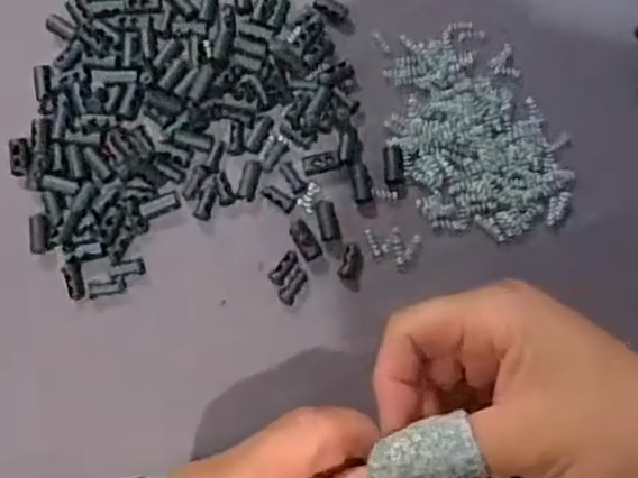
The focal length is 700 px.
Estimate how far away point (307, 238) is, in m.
0.338
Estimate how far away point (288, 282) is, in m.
0.335
